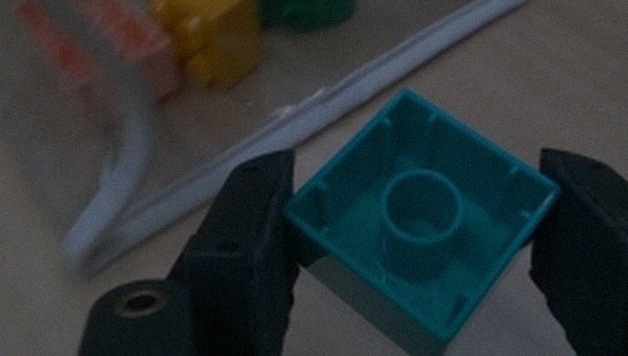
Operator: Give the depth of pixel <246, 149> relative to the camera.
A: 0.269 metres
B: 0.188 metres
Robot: B
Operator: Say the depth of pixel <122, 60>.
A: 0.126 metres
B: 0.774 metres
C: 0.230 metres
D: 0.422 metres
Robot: A
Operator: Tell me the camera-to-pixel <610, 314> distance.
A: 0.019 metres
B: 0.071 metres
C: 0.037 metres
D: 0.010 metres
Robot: B
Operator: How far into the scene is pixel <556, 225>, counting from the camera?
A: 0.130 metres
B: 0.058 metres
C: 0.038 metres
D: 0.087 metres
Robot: D
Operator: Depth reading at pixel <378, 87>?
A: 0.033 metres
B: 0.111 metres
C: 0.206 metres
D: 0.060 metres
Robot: C
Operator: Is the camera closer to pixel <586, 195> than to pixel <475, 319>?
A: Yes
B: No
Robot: A
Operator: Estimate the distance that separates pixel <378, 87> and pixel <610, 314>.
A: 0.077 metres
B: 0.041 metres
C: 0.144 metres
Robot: C
